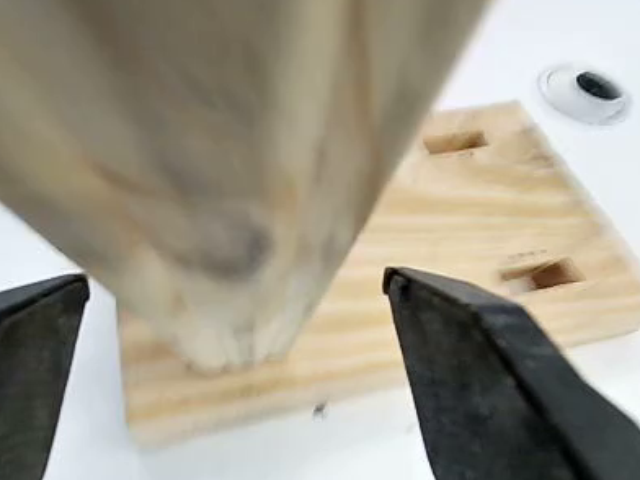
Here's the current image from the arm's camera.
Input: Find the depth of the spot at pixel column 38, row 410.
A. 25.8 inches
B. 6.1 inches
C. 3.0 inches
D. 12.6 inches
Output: C
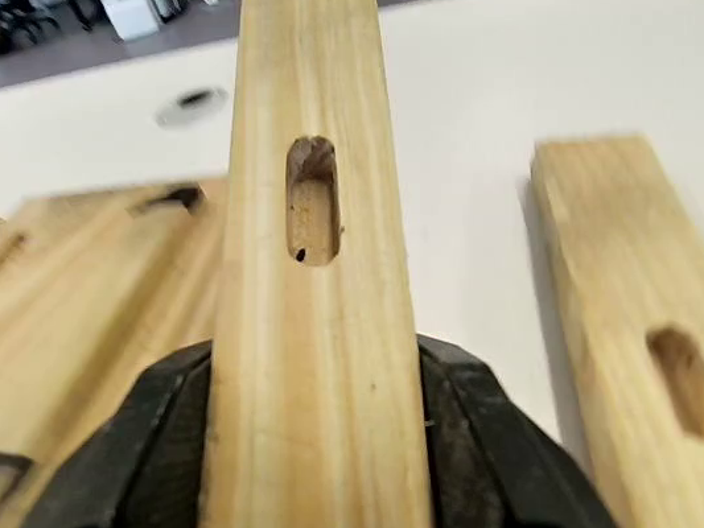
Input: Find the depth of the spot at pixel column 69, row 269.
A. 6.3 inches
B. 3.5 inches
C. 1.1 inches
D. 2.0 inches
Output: A
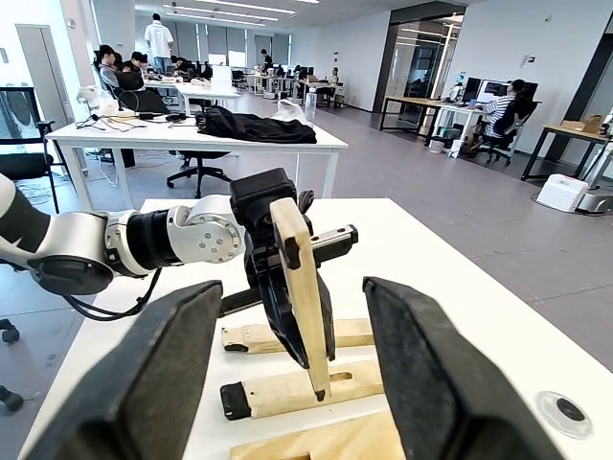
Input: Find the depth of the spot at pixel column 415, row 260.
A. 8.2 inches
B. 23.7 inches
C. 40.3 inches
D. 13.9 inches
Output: B
